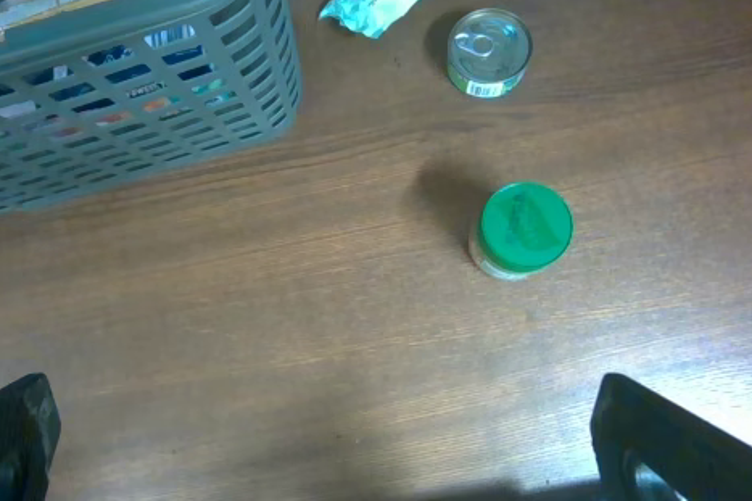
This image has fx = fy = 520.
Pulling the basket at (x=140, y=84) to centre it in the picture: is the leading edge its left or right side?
right
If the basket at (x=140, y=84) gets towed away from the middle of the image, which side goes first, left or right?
left
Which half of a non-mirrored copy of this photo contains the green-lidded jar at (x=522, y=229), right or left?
right
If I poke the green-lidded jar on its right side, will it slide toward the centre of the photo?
yes
